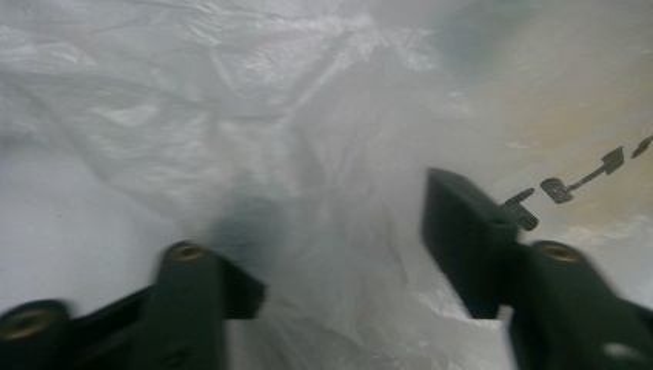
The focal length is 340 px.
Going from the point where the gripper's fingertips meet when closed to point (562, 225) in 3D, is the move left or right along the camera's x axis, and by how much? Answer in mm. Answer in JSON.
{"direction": "right", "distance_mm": 106}

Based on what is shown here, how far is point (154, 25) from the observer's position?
0.438 feet

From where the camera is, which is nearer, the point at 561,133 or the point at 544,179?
the point at 544,179

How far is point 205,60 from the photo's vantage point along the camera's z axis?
0.136m

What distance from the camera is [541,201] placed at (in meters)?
0.164

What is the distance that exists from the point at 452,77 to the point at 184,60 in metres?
0.135

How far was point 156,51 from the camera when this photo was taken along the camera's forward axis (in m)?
0.133

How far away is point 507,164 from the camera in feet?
0.551

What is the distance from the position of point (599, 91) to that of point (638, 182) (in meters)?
0.066

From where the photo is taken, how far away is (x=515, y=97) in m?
0.194

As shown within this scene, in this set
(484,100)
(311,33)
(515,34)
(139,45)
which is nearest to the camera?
(139,45)

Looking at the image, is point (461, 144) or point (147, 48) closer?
point (147, 48)

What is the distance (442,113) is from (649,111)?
16.2cm

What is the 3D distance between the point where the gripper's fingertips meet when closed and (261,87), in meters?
0.064

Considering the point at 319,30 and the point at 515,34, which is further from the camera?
the point at 515,34

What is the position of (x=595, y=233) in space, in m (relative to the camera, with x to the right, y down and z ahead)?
(0.134, 0.024, 0.166)

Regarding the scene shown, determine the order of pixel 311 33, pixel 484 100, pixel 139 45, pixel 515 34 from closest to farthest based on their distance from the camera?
pixel 139 45, pixel 311 33, pixel 484 100, pixel 515 34

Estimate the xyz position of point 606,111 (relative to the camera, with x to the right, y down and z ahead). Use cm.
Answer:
(18.4, -4.8, 21.8)

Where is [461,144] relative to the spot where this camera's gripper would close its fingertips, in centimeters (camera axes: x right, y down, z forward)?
(5.7, -2.6, 5.0)

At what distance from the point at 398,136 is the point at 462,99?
0.054 m

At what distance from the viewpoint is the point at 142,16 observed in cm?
13.3

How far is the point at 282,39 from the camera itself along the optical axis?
0.152 m

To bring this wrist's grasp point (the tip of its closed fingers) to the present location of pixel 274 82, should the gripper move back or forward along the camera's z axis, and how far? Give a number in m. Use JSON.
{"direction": "forward", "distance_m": 0.029}

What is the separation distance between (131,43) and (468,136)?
6.09 inches

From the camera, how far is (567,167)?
18.2 cm

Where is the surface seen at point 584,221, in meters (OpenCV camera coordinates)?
(0.130, 0.018, 0.167)

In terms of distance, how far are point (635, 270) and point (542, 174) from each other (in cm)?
6.2
